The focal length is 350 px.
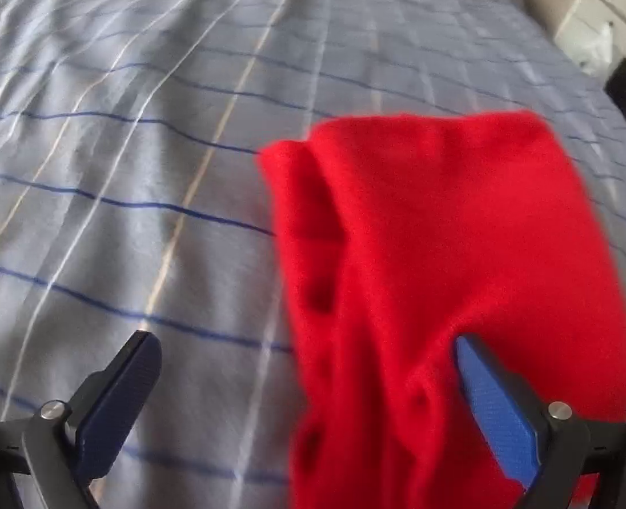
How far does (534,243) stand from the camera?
0.151 meters

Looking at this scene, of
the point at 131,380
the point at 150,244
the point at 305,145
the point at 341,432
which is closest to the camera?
the point at 131,380

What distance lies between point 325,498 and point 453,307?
0.082 metres

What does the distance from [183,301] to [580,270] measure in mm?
190

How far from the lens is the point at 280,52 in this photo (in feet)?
0.818

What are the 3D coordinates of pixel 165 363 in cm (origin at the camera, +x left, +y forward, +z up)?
(5.7, 12.4, -4.3)

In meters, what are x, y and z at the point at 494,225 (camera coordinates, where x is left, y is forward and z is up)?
(-0.088, 0.155, 0.013)

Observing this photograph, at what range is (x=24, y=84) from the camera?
0.176m

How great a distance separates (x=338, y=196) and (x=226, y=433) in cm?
10.5

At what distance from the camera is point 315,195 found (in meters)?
0.157

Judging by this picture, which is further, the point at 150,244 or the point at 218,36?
the point at 218,36

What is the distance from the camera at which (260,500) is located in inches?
4.21

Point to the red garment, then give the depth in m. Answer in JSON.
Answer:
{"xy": [450, 268], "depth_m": 0.133}

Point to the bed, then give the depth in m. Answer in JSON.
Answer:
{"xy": [108, 143], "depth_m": 0.166}

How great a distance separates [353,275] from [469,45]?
0.416 meters

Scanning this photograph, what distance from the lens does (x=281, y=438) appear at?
0.121m

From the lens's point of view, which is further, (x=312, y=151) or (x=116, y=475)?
(x=312, y=151)

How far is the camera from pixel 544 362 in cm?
11.5

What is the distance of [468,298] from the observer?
0.125 metres
